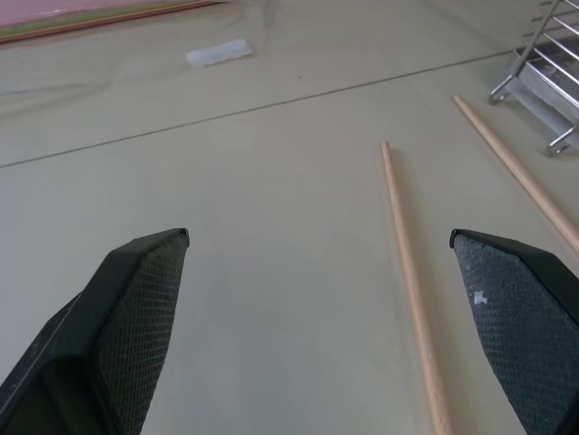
Which lies at the greater depth: the surface at (130, 108) or the surface at (276, 180)? the surface at (130, 108)
Find the real distance, not the image one, between the surface at (149, 377) and the surface at (64, 45). around 32.3 cm
Depth of the surface at (0, 195) from the viewer? around 21.0 cm
What's the 3D distance the surface at (130, 108) to the surface at (128, 247)? around 20.8 cm
Depth reading at the surface at (128, 247)? around 8.2 cm
